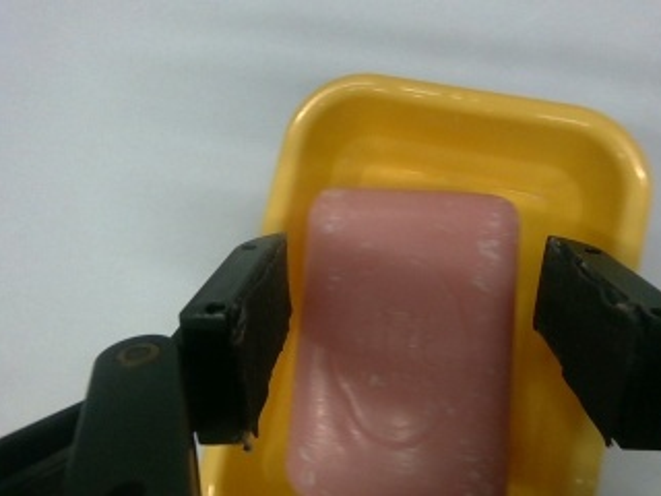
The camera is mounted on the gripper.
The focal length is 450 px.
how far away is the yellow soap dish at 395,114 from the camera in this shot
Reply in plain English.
Maybe 12.1 cm.
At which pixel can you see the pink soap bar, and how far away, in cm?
407,319, 8.6 cm
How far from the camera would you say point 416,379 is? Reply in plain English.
Its depth is about 8.4 cm.
